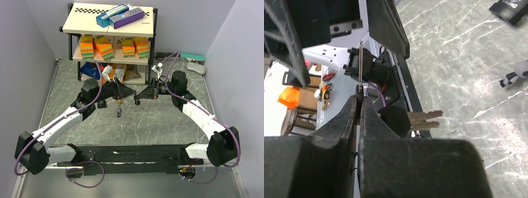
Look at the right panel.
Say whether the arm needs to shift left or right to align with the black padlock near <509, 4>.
right
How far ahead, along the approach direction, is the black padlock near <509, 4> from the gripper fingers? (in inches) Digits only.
9.6
